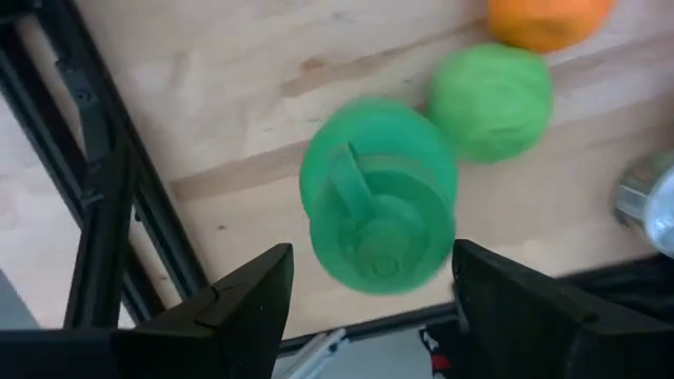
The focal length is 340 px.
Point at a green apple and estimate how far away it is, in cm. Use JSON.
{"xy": [492, 100], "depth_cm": 20.1}
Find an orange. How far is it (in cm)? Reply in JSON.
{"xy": [542, 16], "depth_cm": 18.7}
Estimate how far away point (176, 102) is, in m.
0.28
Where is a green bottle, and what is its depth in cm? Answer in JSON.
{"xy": [376, 200], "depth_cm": 10.2}
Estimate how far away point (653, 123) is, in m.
0.26
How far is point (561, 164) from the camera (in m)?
0.28
